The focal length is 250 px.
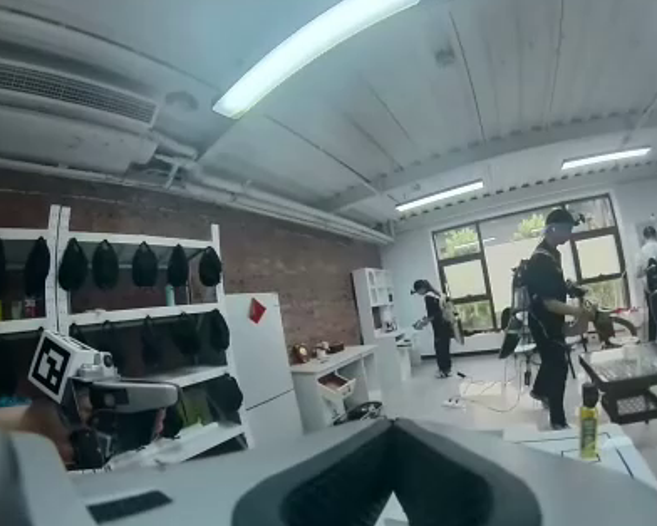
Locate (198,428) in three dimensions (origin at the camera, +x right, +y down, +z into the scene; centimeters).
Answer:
(-94.1, 106.8, 149.2)

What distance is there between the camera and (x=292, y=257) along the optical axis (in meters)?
3.299

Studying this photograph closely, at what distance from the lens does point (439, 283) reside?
4.437 meters

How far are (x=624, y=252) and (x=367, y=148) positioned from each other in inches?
170.57

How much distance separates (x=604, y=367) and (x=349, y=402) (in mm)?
2693

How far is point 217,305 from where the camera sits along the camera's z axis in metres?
1.678

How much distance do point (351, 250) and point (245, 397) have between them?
303.3 centimetres

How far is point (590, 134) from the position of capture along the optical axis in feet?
5.414

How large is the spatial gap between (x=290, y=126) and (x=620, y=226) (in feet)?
16.311

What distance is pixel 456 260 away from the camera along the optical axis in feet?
14.604

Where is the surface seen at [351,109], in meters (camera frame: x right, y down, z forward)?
(0.141, -1.308, 2.039)

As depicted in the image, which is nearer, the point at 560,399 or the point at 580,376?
the point at 560,399

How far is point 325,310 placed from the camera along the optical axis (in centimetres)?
351.6

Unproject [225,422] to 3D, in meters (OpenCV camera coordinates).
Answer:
(-0.785, 1.093, 1.599)

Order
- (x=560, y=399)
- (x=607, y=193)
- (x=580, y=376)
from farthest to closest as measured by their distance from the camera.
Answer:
1. (x=607, y=193)
2. (x=580, y=376)
3. (x=560, y=399)

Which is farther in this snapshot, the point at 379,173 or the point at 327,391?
the point at 379,173

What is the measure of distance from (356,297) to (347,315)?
38.9 centimetres

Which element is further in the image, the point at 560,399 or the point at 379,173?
the point at 379,173

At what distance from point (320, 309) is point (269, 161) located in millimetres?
1927

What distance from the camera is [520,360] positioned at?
9.167 feet

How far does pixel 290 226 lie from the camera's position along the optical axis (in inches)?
133.86

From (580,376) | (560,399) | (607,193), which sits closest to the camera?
(560,399)

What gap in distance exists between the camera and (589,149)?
2146 mm
